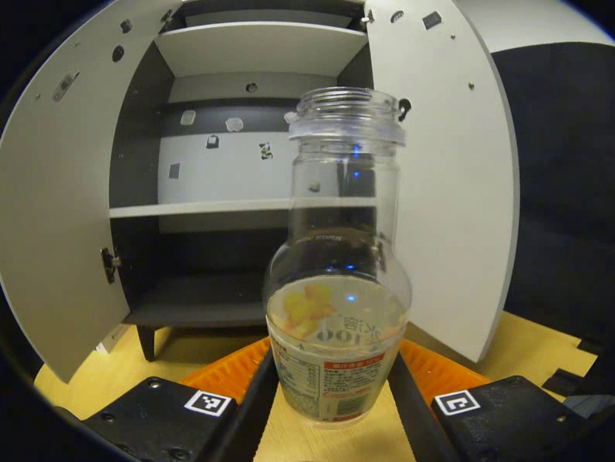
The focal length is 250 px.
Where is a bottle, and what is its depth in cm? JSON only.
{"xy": [336, 290], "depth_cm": 8.3}
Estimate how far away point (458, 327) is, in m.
0.247
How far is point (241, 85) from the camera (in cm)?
54.2
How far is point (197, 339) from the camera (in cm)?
42.8
